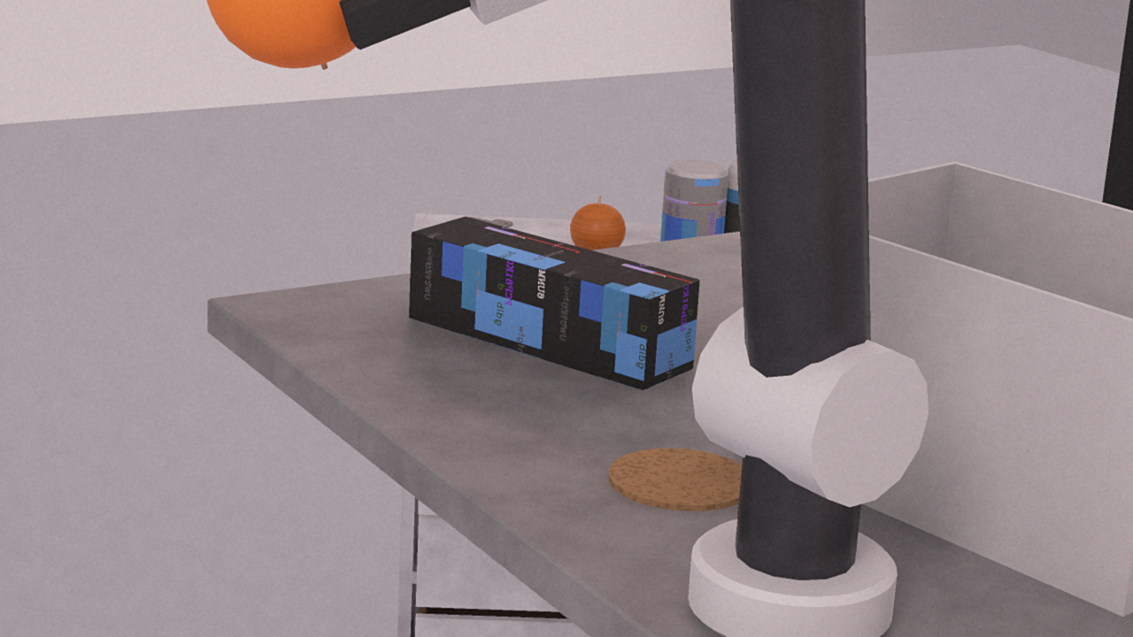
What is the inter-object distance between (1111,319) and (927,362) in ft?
0.443

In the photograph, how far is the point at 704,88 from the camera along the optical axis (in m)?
6.578

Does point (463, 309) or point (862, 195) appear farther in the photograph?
point (463, 309)

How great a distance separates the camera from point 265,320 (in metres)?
1.605

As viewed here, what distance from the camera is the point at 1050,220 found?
1.427 metres

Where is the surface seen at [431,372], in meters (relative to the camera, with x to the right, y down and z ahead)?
(-0.096, 0.038, 1.518)

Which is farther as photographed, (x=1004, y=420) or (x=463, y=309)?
(x=463, y=309)

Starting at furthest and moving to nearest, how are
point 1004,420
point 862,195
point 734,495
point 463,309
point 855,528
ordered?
point 463,309, point 734,495, point 1004,420, point 855,528, point 862,195

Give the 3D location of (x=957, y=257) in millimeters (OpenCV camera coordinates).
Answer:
(274, -42, 1491)

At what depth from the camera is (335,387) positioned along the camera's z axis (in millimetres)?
1478

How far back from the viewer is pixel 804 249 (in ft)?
3.523

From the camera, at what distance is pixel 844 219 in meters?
1.072

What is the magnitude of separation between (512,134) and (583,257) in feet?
14.227

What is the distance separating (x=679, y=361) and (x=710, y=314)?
149 millimetres

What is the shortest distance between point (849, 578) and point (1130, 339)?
203 millimetres

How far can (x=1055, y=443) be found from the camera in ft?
3.984

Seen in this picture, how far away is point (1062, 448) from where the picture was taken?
1211 millimetres
